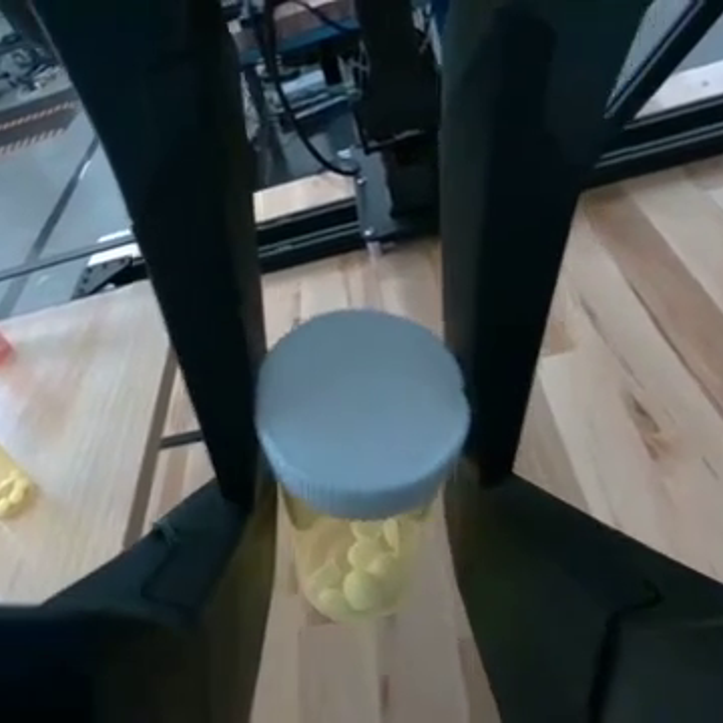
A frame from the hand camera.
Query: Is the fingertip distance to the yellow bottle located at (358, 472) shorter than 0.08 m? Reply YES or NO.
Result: YES
